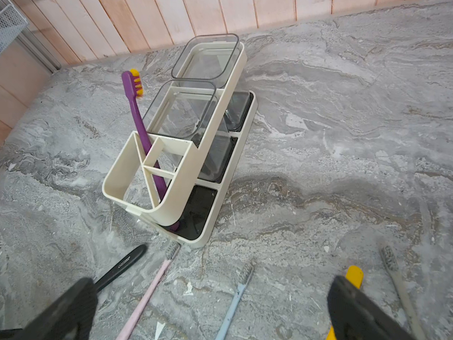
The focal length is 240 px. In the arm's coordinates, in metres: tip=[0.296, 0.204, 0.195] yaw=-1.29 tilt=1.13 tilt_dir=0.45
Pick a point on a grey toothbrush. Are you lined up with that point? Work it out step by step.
Grey toothbrush: at (387, 255)
Where the gripper would land, going straight down: (281, 325)
Offset right in the picture ≈ 0.107 m
Offset up in the picture ≈ 0.048 m
Picture right, in the arm's axes = (cos(yaw), sin(yaw)) = (cos(-1.29), sin(-1.29)) = (0.277, -0.961)
Picture up, in the arm's axes = (-sin(yaw), cos(yaw)) = (0.961, 0.277)
Move = offset right × picture right + offset up × picture up = 0.107 × (0.277, -0.961) + 0.048 × (0.961, 0.277) = (0.076, -0.090) m
Target = tip + move = (0.296, 0.204) + (0.076, -0.090) = (0.372, 0.114) m
Distance to move = √(0.076² + (-0.090)²) = 0.118 m
Lined up (within 0.02 m)? 0.118 ≥ 0.02, so no
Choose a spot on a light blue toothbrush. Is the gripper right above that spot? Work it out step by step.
Light blue toothbrush: at (247, 270)
Where the gripper would land, going straight down: (281, 325)
Offset right in the picture ≈ -0.026 m
Offset up in the picture ≈ 0.045 m
Picture right, in the arm's axes = (cos(yaw), sin(yaw)) = (cos(-1.29), sin(-1.29)) = (0.277, -0.961)
Picture up, in the arm's axes = (-sin(yaw), cos(yaw)) = (0.961, 0.277)
Move = offset right × picture right + offset up × picture up = -0.026 × (0.277, -0.961) + 0.045 × (0.961, 0.277) = (0.036, 0.037) m
Target = tip + move = (0.296, 0.204) + (0.036, 0.037) = (0.332, 0.241) m
Distance to move = √(0.036² + 0.037²) = 0.052 m
Lined up (within 0.02 m)? 0.052 ≥ 0.02, so no
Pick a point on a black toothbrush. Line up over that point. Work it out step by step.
Black toothbrush: at (134, 255)
Where the gripper would land, going straight down: (281, 325)
Offset right in the picture ≈ -0.179 m
Offset up in the picture ≈ 0.076 m
Picture right, in the arm's axes = (cos(yaw), sin(yaw)) = (cos(-1.29), sin(-1.29)) = (0.277, -0.961)
Picture up, in the arm's axes = (-sin(yaw), cos(yaw)) = (0.961, 0.277)
Move = offset right × picture right + offset up × picture up = -0.179 × (0.277, -0.961) + 0.076 × (0.961, 0.277) = (0.023, 0.193) m
Target = tip + move = (0.296, 0.204) + (0.023, 0.193) = (0.319, 0.397) m
Distance to move = √(0.023² + 0.193²) = 0.194 m
Lined up before the move (within 0.02 m)? 0.194 ≥ 0.02, so no
